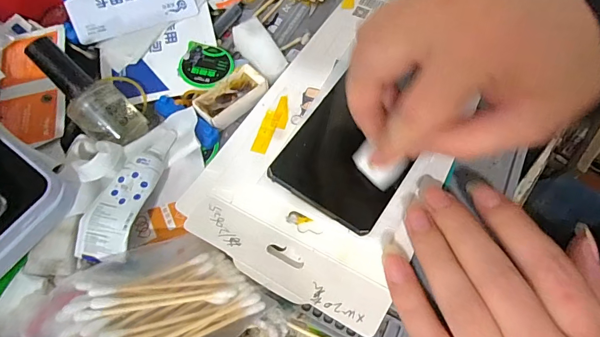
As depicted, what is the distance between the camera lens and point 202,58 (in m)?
0.269

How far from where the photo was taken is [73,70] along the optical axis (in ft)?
0.756

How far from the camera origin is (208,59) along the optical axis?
0.270m

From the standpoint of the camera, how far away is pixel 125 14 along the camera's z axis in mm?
275

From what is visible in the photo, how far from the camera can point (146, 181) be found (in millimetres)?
212

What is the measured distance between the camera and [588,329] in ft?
0.511

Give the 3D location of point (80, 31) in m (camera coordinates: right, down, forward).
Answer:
(-0.156, -0.097, 0.268)

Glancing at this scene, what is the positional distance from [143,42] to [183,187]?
118 mm

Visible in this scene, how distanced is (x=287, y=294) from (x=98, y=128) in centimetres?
15.1

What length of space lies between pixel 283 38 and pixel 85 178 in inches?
6.73

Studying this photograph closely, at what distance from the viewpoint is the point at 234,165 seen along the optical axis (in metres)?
0.234

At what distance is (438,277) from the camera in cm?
17.5

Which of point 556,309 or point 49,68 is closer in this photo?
point 556,309

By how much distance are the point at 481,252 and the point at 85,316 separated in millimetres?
184

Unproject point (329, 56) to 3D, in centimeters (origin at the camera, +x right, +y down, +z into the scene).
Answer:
(2.1, -8.0, 26.8)

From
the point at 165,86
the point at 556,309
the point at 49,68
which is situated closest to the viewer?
the point at 556,309

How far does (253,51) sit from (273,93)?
3.5 cm

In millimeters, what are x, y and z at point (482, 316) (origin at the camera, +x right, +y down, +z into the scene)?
(80, 65, 165)

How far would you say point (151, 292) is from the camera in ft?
0.600

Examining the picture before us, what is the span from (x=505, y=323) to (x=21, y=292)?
229 millimetres

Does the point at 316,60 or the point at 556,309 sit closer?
the point at 556,309

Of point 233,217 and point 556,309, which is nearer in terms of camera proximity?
point 556,309

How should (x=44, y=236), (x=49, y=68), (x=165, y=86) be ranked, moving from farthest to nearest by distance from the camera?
(x=165, y=86), (x=49, y=68), (x=44, y=236)
